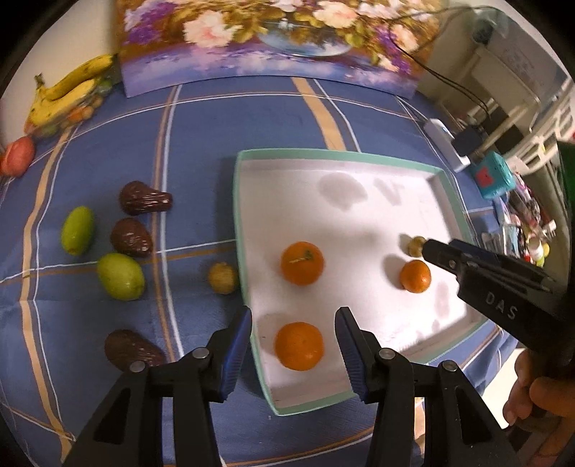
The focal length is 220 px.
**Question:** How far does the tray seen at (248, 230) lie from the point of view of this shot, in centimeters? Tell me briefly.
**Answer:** About 19.7 cm.

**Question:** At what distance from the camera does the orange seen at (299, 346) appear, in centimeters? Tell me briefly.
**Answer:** Roughly 14.8 cm.

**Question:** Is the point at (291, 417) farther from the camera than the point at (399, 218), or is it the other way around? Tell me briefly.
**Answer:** Probably the point at (399, 218).

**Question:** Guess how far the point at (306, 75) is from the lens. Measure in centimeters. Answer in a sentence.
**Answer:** It's roughly 30.0 cm from the lens.

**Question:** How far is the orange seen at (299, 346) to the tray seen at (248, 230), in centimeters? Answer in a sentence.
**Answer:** That's roughly 10.9 cm.

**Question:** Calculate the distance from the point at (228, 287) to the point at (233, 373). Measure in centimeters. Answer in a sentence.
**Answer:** I get 9.1 cm.

